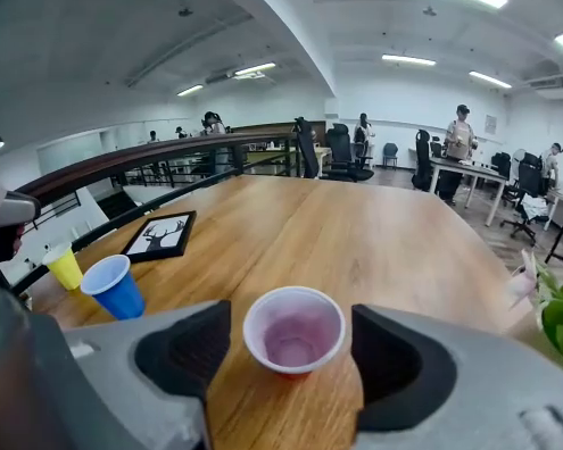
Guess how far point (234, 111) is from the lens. 525.0cm
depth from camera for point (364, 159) 242.9cm
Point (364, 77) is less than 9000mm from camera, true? yep
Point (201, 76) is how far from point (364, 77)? 494.9cm
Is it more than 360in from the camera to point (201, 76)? nope
